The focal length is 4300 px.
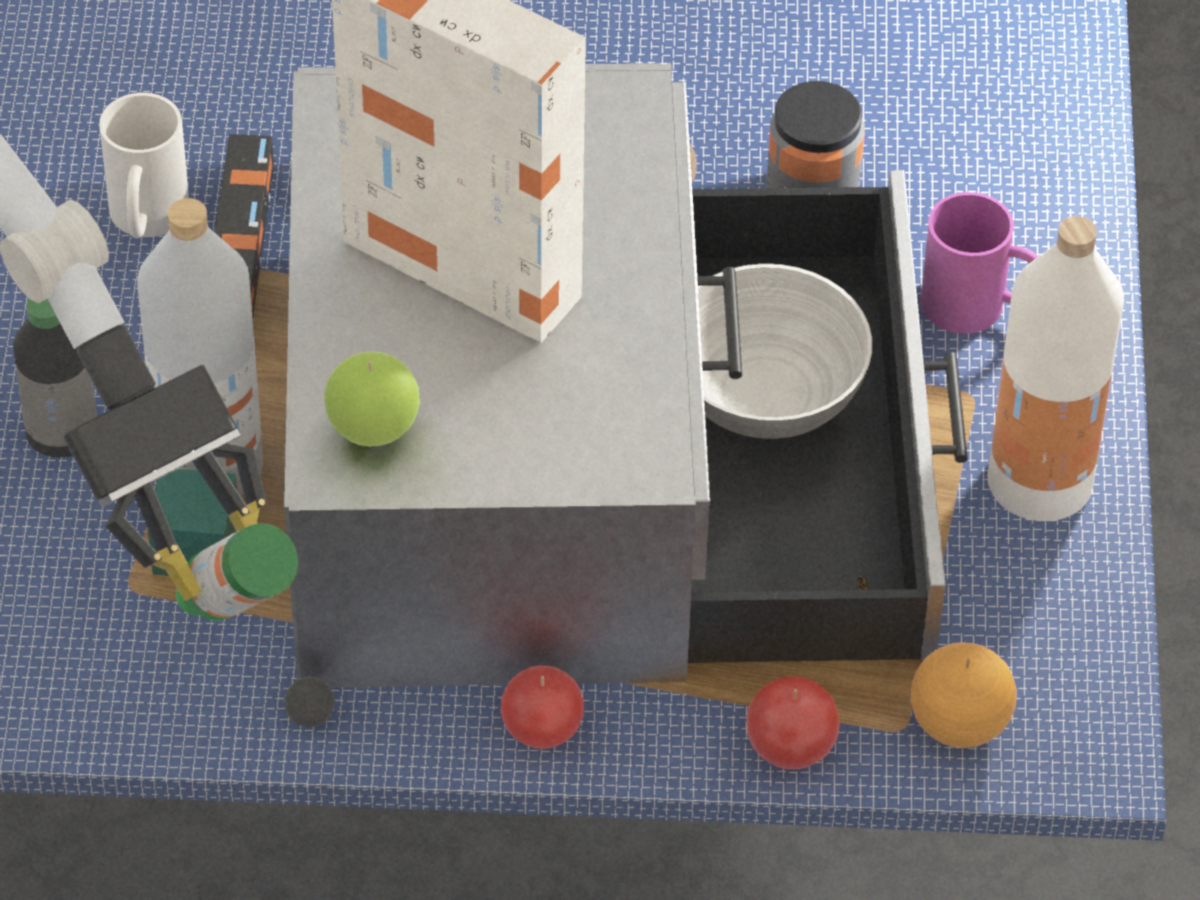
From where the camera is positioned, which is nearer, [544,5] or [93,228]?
[93,228]

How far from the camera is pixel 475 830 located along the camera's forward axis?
14.308 ft

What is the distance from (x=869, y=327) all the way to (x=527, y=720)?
524 millimetres

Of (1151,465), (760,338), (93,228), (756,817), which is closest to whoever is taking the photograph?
(93,228)

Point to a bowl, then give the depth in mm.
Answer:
(783, 352), 3632 mm

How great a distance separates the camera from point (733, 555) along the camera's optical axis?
350.4cm

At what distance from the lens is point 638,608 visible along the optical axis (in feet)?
11.019

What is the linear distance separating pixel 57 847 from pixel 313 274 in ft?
3.720

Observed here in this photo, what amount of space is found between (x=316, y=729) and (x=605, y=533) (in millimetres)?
303

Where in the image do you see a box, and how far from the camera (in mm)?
[465, 151], 3240 mm

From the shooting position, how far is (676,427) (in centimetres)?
330.5

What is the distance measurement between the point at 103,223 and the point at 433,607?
586 millimetres

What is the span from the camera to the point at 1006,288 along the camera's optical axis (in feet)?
12.151

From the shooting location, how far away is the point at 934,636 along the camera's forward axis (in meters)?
3.418

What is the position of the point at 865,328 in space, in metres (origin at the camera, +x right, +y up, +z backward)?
(0.220, 0.101, -3.568)

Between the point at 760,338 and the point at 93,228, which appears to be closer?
the point at 93,228

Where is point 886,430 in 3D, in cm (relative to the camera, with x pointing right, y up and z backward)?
(23.9, 1.6, -358.9)

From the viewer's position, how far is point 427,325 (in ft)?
11.044

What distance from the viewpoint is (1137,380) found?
11.945 feet
